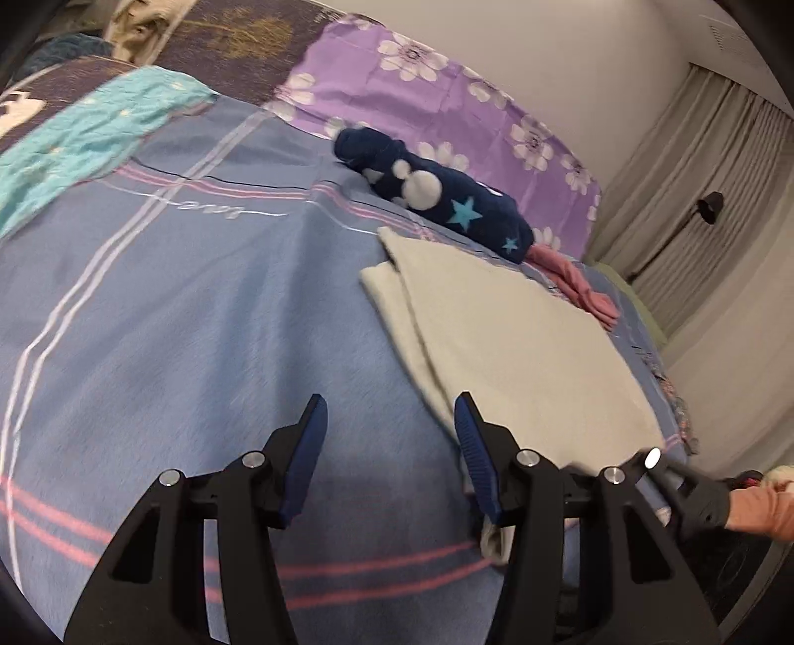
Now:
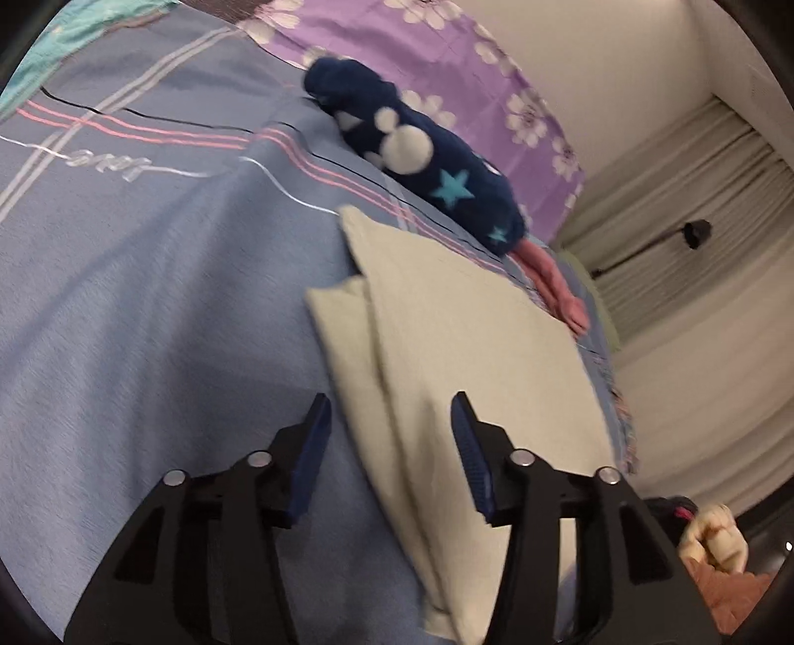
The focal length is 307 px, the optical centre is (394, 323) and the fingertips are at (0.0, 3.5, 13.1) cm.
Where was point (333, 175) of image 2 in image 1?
[370, 212]
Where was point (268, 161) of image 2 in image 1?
[323, 204]
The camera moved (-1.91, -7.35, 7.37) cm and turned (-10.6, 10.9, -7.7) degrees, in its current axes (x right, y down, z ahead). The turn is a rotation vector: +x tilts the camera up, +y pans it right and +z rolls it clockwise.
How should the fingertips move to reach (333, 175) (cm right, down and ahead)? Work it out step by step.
Match in image 1: (370, 212)
Lens distortion: too large to triangulate
Depth ≈ 21.4 cm
Right of the camera ≈ -4.7 cm
Down from the camera ≈ -11.4 cm
Offset = (right, down, depth) - fingertips = (-4.7, -11.4, 21.4) - (0.0, 3.5, 13.1) = (-4.7, -14.9, 8.3) cm
Between the fingers? no
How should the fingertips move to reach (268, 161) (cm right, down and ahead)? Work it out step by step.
Match in image 1: (323, 204)
Lens distortion: too large to triangulate
Depth ≈ 15.5 cm
Right of the camera ≈ -7.6 cm
Down from the camera ≈ -9.8 cm
Offset = (right, down, depth) - fingertips = (-7.6, -9.8, 15.5) - (0.0, 3.5, 13.1) = (-7.6, -13.3, 2.4) cm
Between the fingers? no
